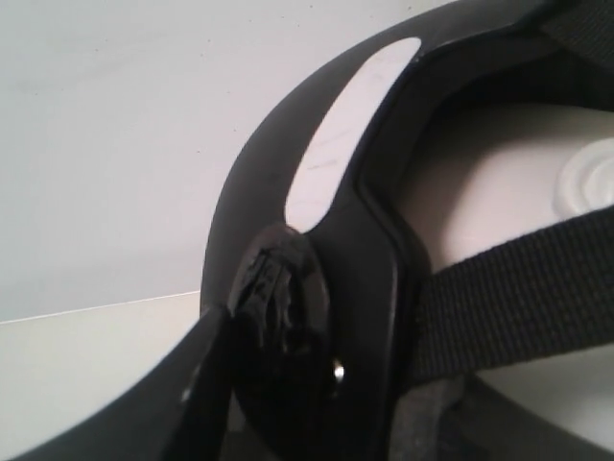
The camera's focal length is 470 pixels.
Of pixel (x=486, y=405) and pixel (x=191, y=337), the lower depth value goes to pixel (x=486, y=405).
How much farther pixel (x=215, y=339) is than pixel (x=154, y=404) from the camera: 0.022 m.
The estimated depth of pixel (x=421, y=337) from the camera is 0.083 m.
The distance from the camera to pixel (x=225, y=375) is 0.099 m.
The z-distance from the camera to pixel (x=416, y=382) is 0.081 m.
